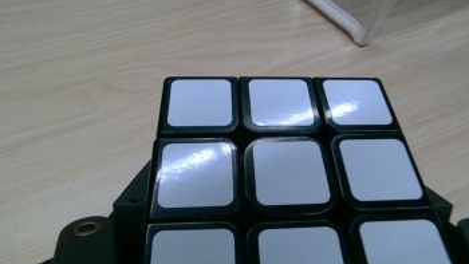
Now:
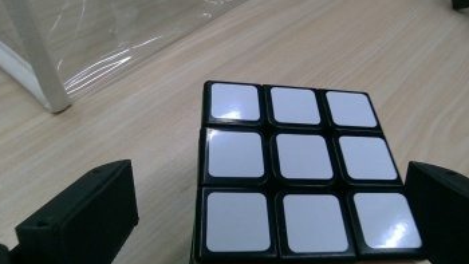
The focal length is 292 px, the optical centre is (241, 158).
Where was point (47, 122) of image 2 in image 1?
[355, 50]
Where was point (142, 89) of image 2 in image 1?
[416, 44]
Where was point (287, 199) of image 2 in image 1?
moved
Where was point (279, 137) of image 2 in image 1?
moved
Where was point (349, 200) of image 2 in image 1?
on the gripper
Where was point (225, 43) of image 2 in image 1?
out of view
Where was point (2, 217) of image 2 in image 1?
hidden
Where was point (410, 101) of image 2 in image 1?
out of view
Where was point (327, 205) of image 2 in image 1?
moved
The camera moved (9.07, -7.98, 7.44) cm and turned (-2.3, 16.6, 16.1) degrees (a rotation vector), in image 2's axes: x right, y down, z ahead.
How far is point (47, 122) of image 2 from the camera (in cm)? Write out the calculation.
Match in image 1: (355, 50)
Lens distortion: small
Corrected for the turn = (355, 50) rotated by (2.3, -16.6, -16.1) degrees = (233, 28)
Disparity in x = 233 - 47 = 186 px
Pixels from centre = 233 - 241 = -8 px
Depth = (focal length * move right - pixels from centre * move ahead) / disparity = (292 * 9.07 - (-8) * 7.44) / 186 = (2648.44 - (-59.52)) / 186 = 2707.96 / 186 = 14.6 cm
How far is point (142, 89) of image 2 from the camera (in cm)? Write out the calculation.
Match in image 1: (416, 44)
Lens distortion: small
Corrected for the turn = (416, 44) rotated by (2.3, -16.6, -16.1) degrees = (284, 13)
Disparity in x = 284 - 142 = 142 px
Pixels from centre = 284 - 241 = 43 px
Depth = (focal length * move right - pixels from centre * move ahead) / disparity = (292 * 9.07 - 43 * 7.44) / 142 = (2648.44 - 319.92) / 142 = 2328.52 / 142 = 16.4 cm
